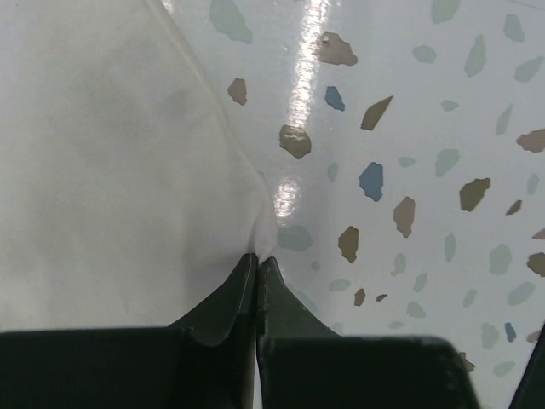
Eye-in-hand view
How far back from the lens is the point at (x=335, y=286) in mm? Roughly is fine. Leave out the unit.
168
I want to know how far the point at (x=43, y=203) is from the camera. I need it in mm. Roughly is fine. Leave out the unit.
129
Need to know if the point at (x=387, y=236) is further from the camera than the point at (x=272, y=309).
Yes.
